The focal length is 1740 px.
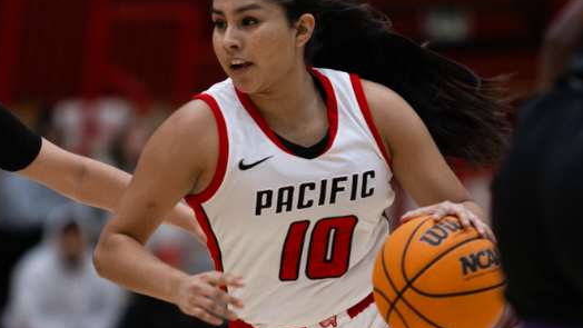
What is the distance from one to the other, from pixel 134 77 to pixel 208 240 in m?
11.2

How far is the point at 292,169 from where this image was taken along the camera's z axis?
642cm

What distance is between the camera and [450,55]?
14987 millimetres

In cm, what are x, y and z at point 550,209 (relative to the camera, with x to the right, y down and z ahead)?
(56, 10, 379)

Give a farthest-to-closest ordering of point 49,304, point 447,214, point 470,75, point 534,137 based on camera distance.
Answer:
point 49,304 → point 470,75 → point 447,214 → point 534,137

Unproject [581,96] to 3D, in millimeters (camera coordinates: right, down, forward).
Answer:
(646, -151, 3888)

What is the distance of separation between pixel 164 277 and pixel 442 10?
10.6 metres

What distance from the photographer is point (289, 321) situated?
6.58 metres

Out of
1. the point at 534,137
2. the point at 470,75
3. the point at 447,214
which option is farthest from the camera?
the point at 470,75

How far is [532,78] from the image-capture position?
1562 cm

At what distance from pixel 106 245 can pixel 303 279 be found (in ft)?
2.86

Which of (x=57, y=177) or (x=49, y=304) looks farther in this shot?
(x=49, y=304)

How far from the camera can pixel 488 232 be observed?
5.99m

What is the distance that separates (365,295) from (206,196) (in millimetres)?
797

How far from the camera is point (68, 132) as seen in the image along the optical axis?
16030 millimetres

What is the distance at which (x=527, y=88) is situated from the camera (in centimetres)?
1584

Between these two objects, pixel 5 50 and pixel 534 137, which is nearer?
pixel 534 137

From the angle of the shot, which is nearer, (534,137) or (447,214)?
(534,137)

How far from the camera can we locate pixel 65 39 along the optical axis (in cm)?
1695

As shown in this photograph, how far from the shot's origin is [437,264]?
226 inches

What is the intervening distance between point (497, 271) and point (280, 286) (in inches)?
40.8

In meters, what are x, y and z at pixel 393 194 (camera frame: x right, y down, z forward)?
(0.40, 0.12, 6.83)

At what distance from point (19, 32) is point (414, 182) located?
10815 mm
